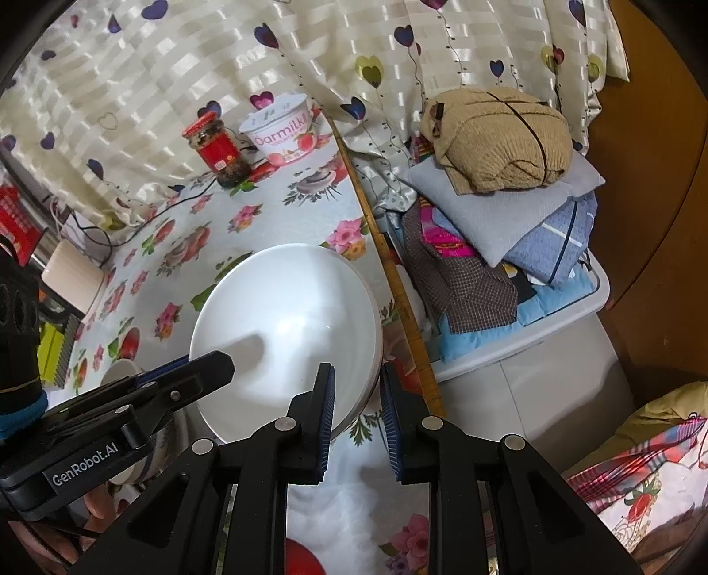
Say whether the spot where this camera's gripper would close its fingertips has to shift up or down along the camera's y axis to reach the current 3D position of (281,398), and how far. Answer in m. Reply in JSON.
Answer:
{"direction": "down", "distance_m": 0.024}

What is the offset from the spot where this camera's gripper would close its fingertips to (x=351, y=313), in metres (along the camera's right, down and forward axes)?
(-0.002, -0.029, 0.024)

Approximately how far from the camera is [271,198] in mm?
334

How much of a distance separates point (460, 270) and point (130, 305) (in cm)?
59.3

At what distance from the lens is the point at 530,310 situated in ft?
1.464

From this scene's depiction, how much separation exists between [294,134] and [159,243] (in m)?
0.320

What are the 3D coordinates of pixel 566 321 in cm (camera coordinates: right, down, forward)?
(43.8, 4.3, 43.3)

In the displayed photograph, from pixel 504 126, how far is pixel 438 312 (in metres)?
0.349

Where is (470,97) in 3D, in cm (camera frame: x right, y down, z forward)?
(21.4, -37.3, 36.0)

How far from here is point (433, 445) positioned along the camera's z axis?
0.230 feet

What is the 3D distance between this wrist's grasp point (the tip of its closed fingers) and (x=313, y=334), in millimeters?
51

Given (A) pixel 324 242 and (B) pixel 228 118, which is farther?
(B) pixel 228 118

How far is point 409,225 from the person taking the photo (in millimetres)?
543

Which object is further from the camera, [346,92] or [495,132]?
[346,92]

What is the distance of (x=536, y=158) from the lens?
0.302 meters

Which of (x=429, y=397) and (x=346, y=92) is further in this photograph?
(x=346, y=92)

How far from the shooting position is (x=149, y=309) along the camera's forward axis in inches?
12.33

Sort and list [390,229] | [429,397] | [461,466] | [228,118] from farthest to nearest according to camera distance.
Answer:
[390,229] > [228,118] > [429,397] > [461,466]

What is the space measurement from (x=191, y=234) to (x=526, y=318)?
2.000 feet

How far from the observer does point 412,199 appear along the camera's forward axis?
0.549m

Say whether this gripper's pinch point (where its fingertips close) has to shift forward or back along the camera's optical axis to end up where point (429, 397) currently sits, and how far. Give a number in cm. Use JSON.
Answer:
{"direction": "forward", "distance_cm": 2.3}

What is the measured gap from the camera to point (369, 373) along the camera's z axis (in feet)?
0.379

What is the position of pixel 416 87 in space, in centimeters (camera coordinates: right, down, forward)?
(12.1, -40.8, 39.3)

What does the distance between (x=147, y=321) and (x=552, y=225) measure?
2.195ft

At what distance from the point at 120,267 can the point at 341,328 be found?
61.9 cm

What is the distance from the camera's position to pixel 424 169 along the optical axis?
0.484 m

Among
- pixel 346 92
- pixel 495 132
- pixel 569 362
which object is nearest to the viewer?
pixel 495 132
